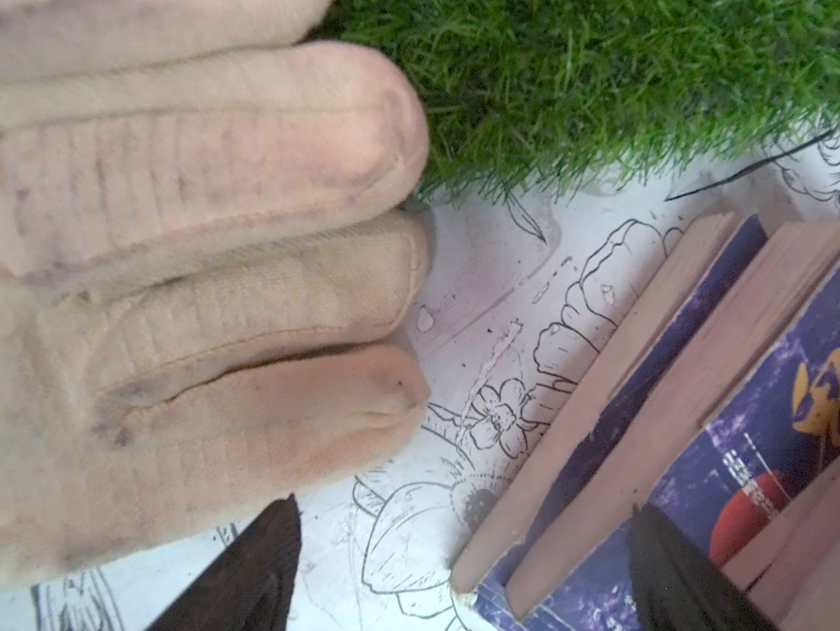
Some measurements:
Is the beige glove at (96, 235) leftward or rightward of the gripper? left
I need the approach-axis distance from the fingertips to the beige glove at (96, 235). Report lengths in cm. 1.9
